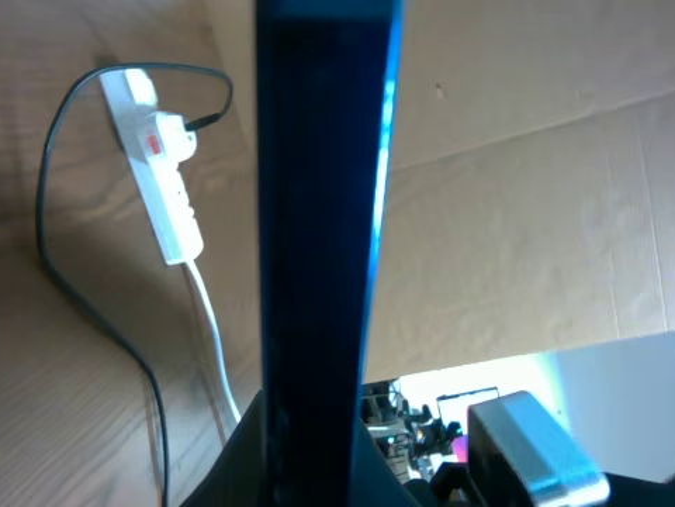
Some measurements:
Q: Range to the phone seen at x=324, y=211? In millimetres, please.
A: 45 mm
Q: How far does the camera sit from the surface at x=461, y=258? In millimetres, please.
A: 890 mm
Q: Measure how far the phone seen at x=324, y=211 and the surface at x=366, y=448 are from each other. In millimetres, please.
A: 40 mm
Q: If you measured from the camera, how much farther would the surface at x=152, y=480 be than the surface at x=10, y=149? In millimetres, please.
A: 68 mm
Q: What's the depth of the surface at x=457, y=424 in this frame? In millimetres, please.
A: 2404 mm
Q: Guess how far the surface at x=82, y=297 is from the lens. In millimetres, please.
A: 340 mm
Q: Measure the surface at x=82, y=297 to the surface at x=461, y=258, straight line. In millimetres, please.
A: 701 mm
